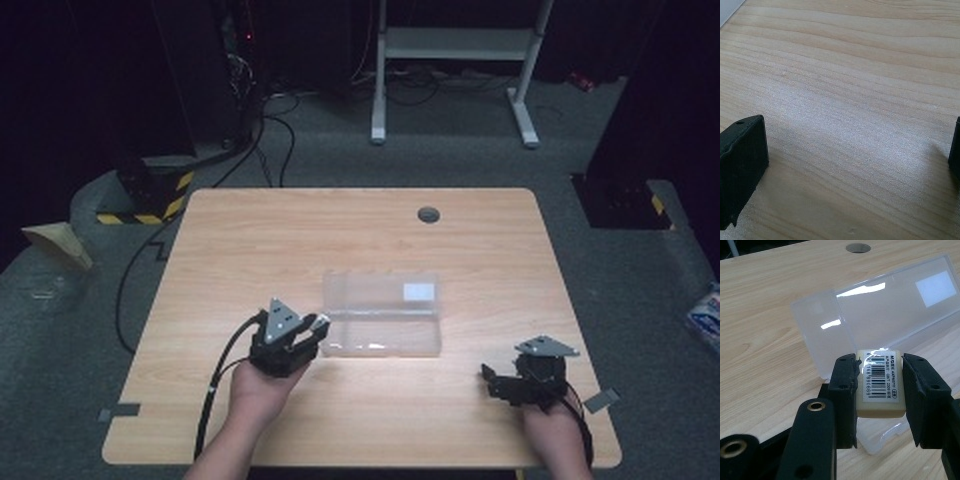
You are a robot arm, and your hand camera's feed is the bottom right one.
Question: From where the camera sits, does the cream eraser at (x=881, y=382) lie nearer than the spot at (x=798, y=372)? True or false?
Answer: True.

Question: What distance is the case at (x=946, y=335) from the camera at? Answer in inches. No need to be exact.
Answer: 10 inches, roughly.

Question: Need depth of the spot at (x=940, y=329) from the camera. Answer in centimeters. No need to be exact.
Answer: Roughly 26 centimeters from the viewpoint.

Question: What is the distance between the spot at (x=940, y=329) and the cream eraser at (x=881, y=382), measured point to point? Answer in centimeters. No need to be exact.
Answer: I get 20 centimeters.

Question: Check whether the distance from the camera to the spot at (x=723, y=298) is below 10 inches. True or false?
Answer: False.

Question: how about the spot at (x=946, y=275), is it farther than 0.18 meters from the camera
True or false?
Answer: True.

